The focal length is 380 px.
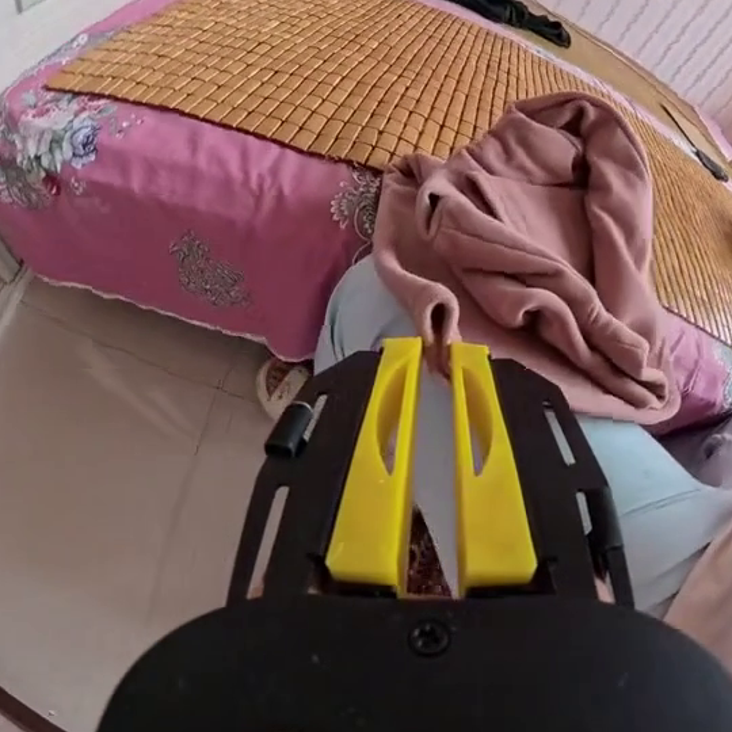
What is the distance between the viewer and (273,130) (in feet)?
1.388

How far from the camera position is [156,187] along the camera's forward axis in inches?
15.46

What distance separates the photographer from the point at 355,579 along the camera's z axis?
0.064m

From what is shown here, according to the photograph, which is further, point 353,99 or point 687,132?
point 687,132

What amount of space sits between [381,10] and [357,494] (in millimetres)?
1075

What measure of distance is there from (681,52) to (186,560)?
9.706 ft

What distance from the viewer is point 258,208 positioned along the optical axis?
398 mm

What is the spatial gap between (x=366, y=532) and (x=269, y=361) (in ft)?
2.495

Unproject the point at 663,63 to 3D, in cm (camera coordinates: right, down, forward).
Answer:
(157.0, -169.9, 125.3)

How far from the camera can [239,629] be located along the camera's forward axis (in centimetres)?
5.2

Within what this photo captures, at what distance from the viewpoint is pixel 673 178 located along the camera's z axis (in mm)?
696

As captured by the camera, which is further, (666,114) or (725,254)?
(666,114)

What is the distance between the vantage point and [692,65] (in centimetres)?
117.5

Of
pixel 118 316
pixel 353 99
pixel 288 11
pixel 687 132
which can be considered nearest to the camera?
pixel 353 99

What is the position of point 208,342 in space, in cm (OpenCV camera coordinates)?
(-36.4, -5.0, 85.2)

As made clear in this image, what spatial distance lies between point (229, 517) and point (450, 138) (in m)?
0.785

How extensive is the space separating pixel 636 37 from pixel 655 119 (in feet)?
3.417

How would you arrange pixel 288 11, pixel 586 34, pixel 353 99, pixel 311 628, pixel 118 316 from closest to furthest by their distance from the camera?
pixel 311 628, pixel 353 99, pixel 288 11, pixel 118 316, pixel 586 34

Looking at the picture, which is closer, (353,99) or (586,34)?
(353,99)

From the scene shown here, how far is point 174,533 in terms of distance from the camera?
69.6 centimetres

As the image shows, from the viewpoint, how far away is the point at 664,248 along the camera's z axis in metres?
0.538

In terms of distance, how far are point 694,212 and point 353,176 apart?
0.863 metres

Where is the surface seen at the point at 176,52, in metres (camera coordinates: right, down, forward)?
(-0.337, -0.488, 0.460)
